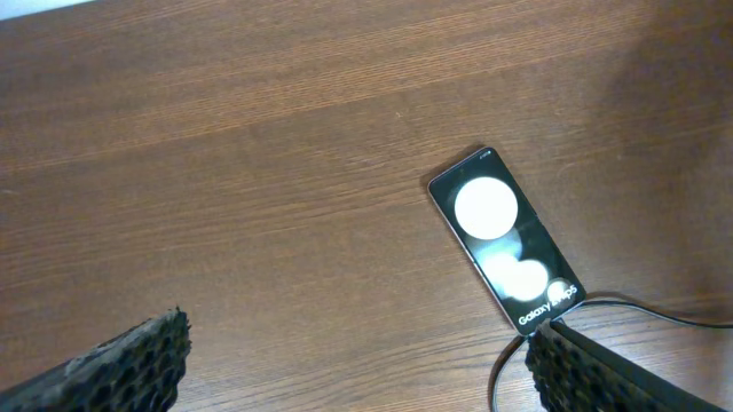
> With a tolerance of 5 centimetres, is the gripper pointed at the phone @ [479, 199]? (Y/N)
N
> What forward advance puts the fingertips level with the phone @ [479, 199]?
234 millimetres
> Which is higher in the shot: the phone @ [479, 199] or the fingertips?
the phone @ [479, 199]
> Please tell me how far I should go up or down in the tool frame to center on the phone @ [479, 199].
down 70 millimetres
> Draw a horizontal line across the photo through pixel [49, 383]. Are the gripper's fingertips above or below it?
above
